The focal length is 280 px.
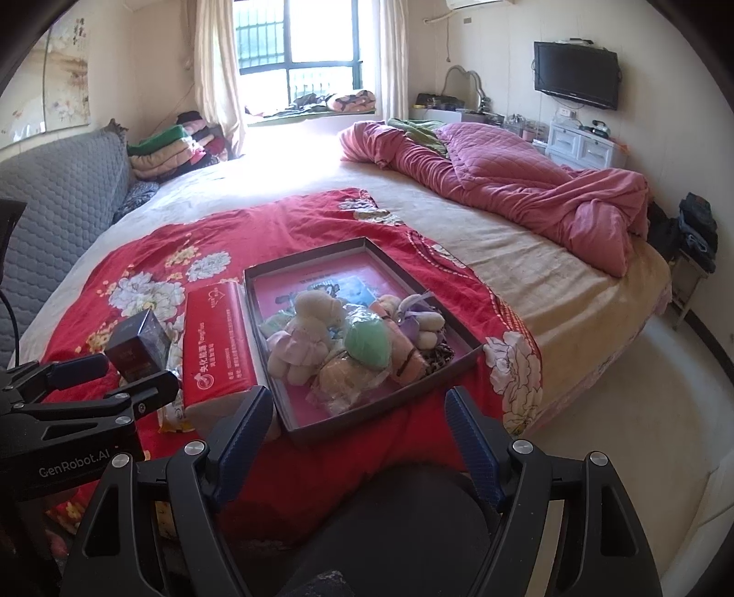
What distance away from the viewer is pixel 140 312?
1.078ft

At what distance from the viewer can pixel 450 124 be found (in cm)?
103.2

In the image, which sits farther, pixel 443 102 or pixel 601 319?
pixel 443 102

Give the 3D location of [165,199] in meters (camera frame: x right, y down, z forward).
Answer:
(-0.937, -0.546, 1.033)

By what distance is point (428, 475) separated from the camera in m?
0.235

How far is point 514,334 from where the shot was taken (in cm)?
33.9

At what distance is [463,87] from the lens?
2480mm

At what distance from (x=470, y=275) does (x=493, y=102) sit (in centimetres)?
284.1

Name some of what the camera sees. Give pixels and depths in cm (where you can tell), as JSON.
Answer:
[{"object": "beige plush bear", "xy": [312, 312], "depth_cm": 29.6}, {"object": "clear bag", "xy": [367, 345]}, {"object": "red floral blanket", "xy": [152, 248], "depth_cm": 60.3}, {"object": "shallow dark tray", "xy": [303, 255], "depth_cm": 47.3}, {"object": "purple plush", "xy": [422, 322], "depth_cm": 29.8}]

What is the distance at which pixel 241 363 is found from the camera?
22.9 cm

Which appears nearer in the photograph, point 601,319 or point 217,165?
point 601,319

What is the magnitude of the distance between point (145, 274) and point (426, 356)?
25.60 inches

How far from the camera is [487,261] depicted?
48.8 cm

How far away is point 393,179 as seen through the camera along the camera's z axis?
3.014 feet

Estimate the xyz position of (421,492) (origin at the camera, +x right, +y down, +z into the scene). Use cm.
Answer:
(5.4, 16.0, 21.6)

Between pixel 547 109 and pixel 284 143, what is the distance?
2.567 metres

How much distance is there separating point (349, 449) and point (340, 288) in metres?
0.251
